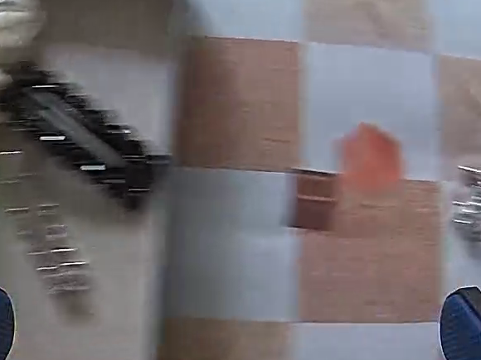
**Depth to the black hair clip at (41, 104), please.**
around 20.4 centimetres

**Do you know how wide the black hair clip at (41, 104) is?**
around 2.8 centimetres

